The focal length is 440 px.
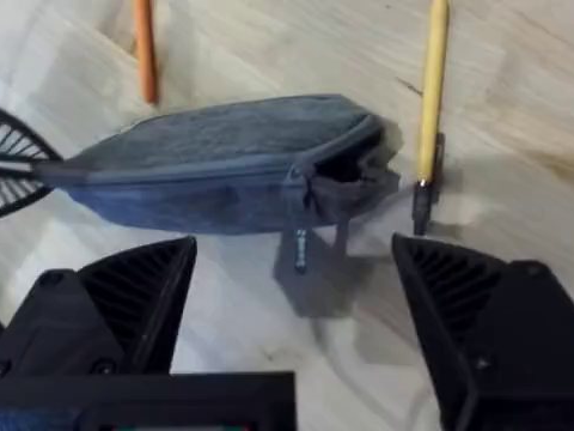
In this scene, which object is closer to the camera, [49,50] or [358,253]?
[358,253]

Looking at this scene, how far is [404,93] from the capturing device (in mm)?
278

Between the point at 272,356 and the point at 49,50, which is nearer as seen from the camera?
the point at 272,356

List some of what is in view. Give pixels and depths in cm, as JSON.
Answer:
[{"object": "orange pen", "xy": [146, 48], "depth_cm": 33.8}, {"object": "yellow pen", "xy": [433, 84], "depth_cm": 26.4}]

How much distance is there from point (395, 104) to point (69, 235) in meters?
0.296

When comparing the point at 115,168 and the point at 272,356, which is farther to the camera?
the point at 272,356

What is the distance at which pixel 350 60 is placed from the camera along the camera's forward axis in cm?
28.9

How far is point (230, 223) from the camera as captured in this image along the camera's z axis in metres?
0.253

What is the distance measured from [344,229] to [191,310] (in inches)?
5.53

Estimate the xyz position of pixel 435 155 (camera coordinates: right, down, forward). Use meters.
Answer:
(0.092, -0.037, 0.268)

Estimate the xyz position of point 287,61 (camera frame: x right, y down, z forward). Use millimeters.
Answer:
(0, -108, 304)

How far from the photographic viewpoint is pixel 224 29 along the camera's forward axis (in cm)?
32.1

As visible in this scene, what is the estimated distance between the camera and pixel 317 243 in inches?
11.99

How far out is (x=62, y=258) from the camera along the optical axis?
1.289 ft

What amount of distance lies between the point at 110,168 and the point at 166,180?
40 mm

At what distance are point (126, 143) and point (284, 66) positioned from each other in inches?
4.70

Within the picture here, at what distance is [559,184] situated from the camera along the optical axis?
0.820 ft

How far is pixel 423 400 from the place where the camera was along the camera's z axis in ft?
0.936
